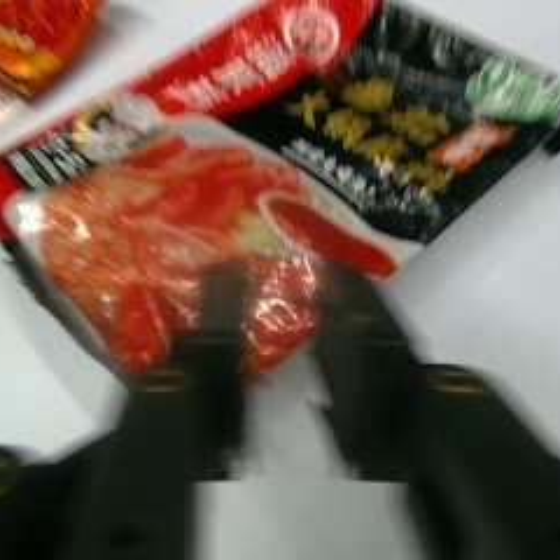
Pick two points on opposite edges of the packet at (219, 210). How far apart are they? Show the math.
Actual size: about 20.8 cm
Edge pixels: (38, 300), (521, 61)
Apparent size = sqrt((521 - 38)^2 + (300 - 61)^2) = 539 px
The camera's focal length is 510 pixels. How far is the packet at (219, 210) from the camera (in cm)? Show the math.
Distance = focal length * actual size / apparent size = 510 * 20.8 / 539 = 19.7 cm
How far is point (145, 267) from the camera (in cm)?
16.0
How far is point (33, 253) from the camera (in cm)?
17.2
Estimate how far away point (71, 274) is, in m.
0.165
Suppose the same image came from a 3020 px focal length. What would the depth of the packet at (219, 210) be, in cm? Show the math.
Distance = focal length * actual size / apparent size = 3020 * 20.8 / 539 = 116.5 cm
